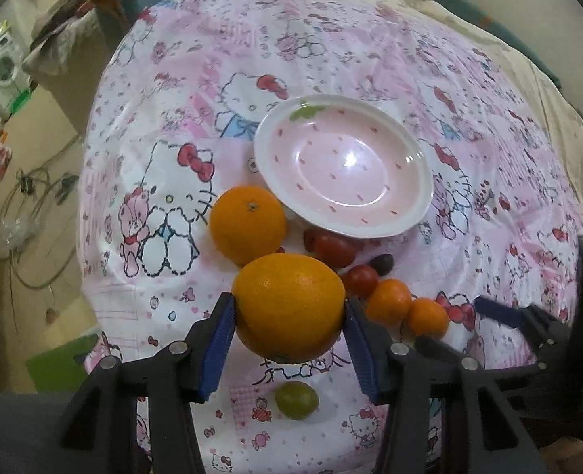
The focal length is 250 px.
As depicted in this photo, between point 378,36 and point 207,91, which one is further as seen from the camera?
point 378,36

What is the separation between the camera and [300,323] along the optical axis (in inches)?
3.96

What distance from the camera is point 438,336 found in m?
0.18

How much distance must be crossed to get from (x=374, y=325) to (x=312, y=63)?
1.225 ft

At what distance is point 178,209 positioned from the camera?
20.4cm

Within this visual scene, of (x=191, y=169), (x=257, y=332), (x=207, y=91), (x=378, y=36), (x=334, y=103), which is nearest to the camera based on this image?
(x=257, y=332)

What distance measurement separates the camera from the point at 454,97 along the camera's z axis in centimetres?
34.6

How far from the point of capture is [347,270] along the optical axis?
0.722 feet

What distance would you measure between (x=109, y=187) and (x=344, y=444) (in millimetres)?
334

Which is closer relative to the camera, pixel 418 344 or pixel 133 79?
pixel 418 344

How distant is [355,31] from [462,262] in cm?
48.7

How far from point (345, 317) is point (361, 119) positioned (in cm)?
26.7

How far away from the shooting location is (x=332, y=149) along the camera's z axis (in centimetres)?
27.5

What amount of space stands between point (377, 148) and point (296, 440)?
31.8 cm

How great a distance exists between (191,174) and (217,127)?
6.8 cm

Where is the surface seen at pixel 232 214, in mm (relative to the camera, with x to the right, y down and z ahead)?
(-43, -16, 178)

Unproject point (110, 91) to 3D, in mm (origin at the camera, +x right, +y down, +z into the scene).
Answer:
(-267, -217, 248)

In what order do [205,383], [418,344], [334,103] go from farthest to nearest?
1. [334,103]
2. [418,344]
3. [205,383]

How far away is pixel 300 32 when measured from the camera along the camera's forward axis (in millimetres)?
330

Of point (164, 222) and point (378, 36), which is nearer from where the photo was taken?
point (164, 222)

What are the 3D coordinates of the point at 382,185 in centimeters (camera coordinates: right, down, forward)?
(10.3, -5.8, 26.4)

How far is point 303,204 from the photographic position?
0.742 ft

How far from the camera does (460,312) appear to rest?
0.20 meters
